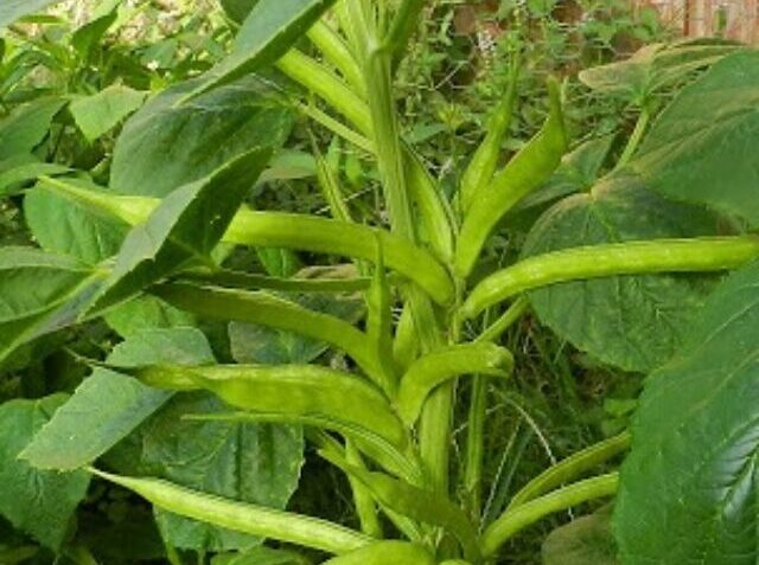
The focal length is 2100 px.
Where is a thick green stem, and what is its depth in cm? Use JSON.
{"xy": [406, 226], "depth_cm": 52.4}
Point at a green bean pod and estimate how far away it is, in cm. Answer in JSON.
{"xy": [288, 235], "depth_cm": 49.5}
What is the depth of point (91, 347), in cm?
69.2
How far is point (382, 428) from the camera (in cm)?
52.9
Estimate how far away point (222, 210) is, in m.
0.460
